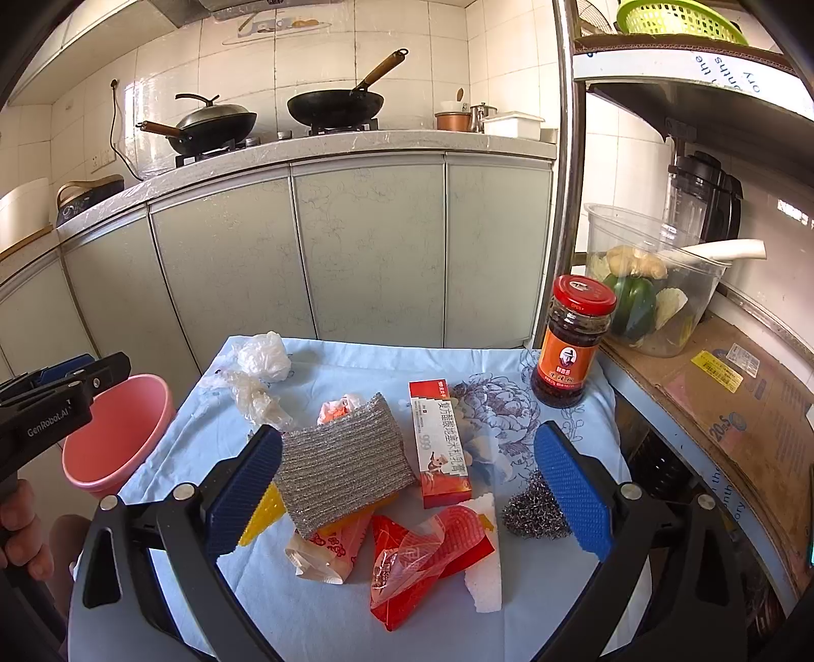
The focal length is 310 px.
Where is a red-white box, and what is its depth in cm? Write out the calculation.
Pixel: (442, 443)
Edges: (416, 445), (460, 438)
Size in the image = √((460 - 416)² + (445 - 438)²) = 45 px
Actual size ≈ 4.0 cm
Distance = focal length · actual size / size in the image = 310 · 4.0 / 45 = 27.6 cm
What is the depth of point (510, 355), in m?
0.380
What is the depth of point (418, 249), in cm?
84.8
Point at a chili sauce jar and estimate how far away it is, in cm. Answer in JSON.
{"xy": [572, 341], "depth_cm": 27.2}
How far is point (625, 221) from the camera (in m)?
0.391
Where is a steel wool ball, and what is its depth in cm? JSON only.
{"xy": [534, 509], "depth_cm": 20.0}
